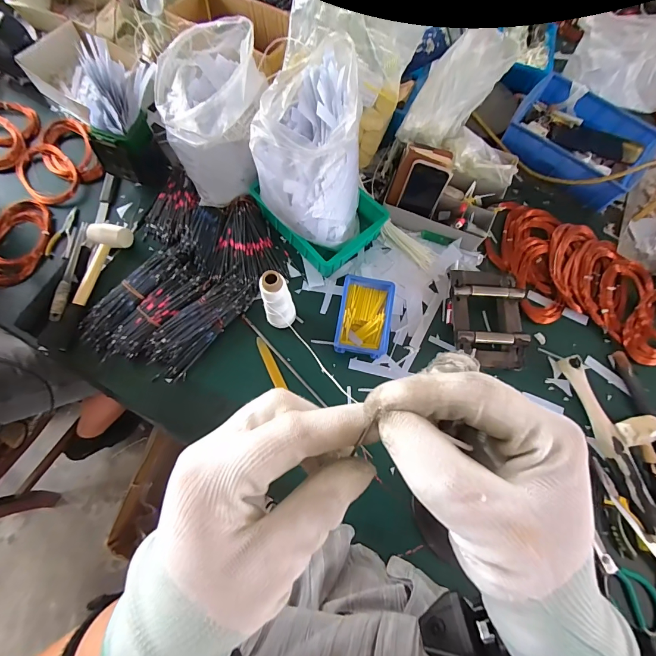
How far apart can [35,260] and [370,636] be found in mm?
873

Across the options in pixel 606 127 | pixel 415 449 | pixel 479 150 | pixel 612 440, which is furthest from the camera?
pixel 606 127

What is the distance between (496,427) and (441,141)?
710mm

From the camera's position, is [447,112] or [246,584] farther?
[447,112]

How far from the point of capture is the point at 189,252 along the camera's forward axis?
2.345 ft

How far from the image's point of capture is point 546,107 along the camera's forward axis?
84.7 cm

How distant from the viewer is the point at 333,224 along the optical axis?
0.653 metres

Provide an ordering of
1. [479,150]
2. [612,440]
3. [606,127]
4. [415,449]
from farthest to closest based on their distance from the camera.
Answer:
[606,127] → [479,150] → [612,440] → [415,449]

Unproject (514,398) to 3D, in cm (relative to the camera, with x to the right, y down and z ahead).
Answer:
(7.7, 2.9, 14.6)

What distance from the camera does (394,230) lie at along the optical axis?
2.511 ft

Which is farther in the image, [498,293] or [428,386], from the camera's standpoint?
[498,293]

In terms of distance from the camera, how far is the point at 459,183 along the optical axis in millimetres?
698

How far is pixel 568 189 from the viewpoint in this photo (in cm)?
86.7

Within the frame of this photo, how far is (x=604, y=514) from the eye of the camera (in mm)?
618

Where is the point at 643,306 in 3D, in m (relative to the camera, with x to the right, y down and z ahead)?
(0.649, -0.045, 0.730)

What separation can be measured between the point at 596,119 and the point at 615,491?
83.6 cm

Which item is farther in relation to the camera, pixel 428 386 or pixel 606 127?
pixel 606 127

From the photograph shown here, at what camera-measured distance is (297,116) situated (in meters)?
0.604

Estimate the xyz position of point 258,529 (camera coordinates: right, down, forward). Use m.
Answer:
(-0.029, 0.086, 0.151)

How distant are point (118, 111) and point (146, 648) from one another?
0.809m

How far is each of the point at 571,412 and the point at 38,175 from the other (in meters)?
1.224

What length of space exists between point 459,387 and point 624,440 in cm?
70.6

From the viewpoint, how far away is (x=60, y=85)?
0.839 m
